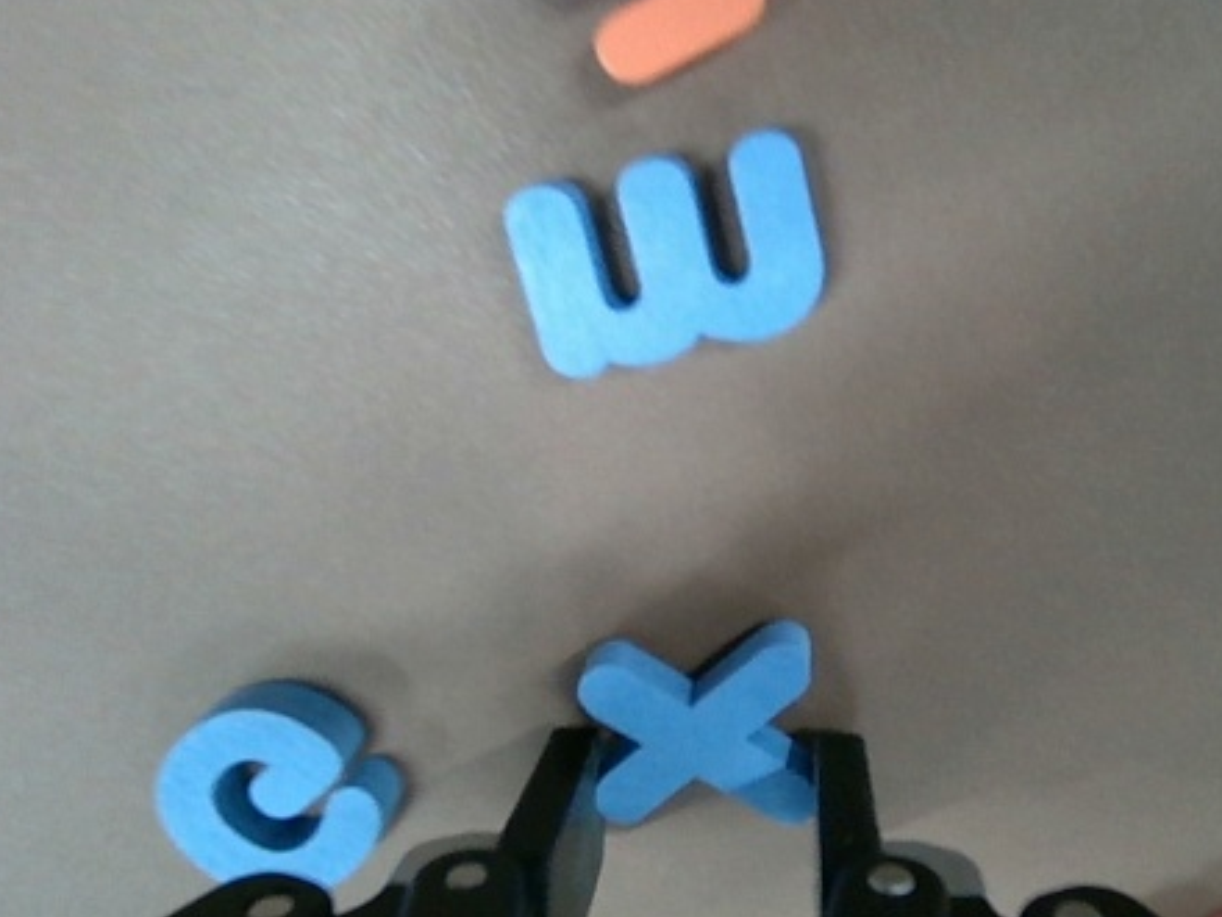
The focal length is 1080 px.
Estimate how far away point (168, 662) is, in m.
0.156
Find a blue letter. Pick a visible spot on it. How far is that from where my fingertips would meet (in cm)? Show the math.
Where the fingertips would meet: pixel (704, 824), depth ≈ 16.4 cm
Blue letter: pixel (687, 301), depth ≈ 13.2 cm
Forward = object depth − fingertip depth = 13.2 − 16.4 = -3.2 cm
Right of the fingertips ≈ 0.0 cm
Down from the fingertips ≈ -7.6 cm
Total distance = √(forward² + right² + down²) = √((-3.2)² + 0.0² + (-7.6)²) = 8.2 cm
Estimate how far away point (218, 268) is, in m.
0.139
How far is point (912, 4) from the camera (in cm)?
12.9
